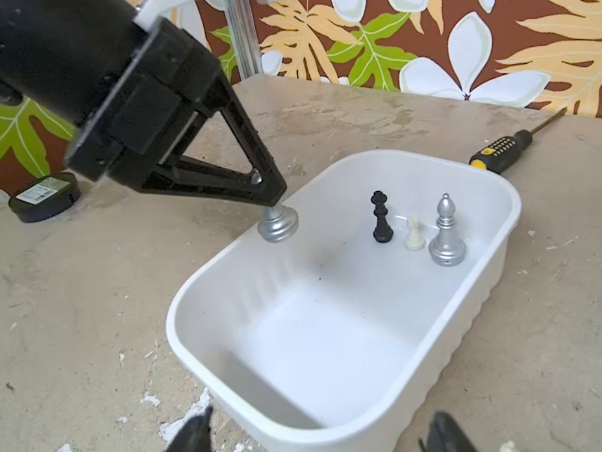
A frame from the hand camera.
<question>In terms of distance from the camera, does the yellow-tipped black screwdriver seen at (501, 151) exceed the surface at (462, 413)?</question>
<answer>Yes.</answer>
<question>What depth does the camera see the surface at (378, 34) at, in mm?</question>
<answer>685 mm.</answer>
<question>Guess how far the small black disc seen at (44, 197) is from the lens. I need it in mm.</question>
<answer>563 mm.</answer>
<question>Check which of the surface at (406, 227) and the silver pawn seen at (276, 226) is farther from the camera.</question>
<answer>The surface at (406, 227).</answer>
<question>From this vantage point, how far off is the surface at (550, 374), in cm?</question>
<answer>27.4 cm.</answer>
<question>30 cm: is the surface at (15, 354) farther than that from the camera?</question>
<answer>Yes.</answer>
